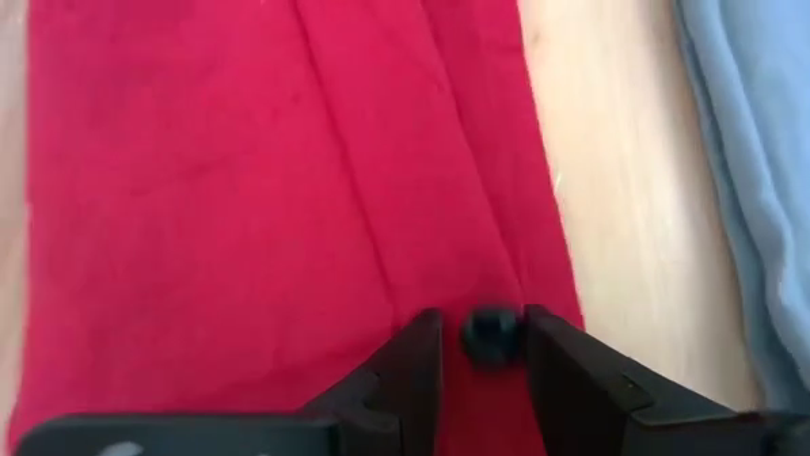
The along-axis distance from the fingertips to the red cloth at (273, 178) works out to 1.9 cm.
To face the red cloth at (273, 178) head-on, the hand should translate 5.4 cm left and 3.3 cm up.
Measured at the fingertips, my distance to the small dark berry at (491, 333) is 0.5 cm.
